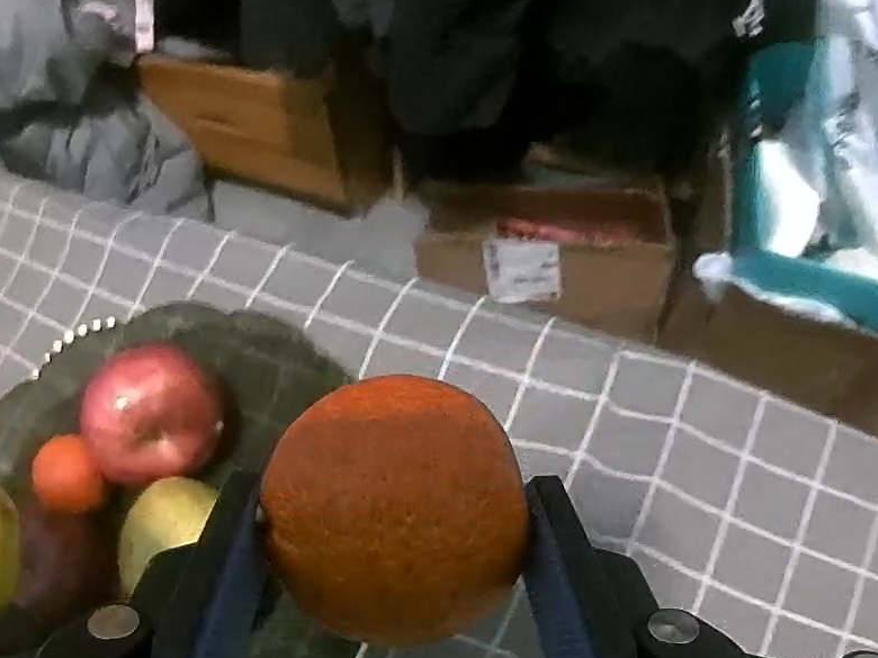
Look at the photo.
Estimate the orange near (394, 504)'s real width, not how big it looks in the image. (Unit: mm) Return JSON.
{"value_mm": 40}
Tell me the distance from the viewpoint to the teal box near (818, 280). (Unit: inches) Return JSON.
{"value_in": 15.5}
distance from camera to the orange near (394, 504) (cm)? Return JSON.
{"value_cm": 9.8}
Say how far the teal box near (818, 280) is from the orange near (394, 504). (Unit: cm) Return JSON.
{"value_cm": 41.1}
